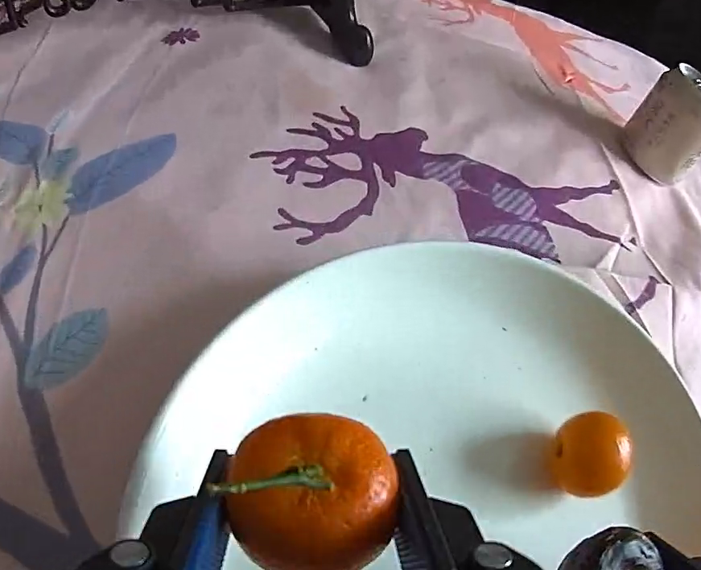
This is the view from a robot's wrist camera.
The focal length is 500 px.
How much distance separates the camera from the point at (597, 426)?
17.1 centimetres

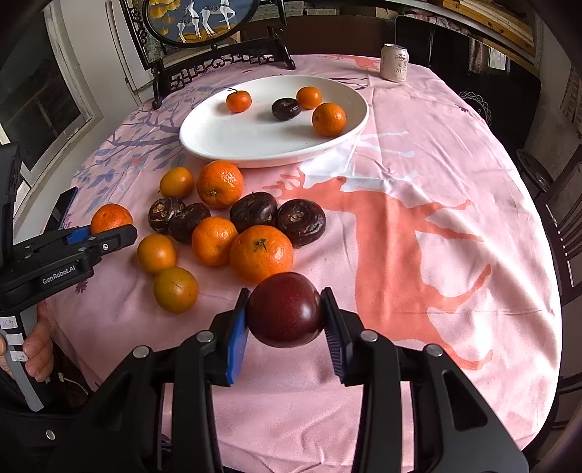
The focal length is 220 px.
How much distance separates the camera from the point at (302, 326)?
9.3 centimetres

